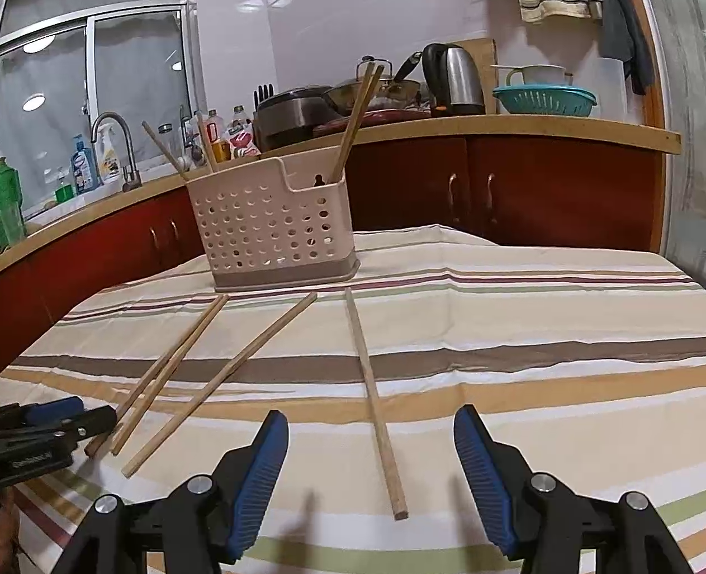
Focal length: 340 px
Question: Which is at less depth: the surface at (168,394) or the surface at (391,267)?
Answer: the surface at (168,394)

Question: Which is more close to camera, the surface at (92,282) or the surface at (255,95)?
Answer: the surface at (92,282)

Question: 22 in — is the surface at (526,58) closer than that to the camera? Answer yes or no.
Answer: no

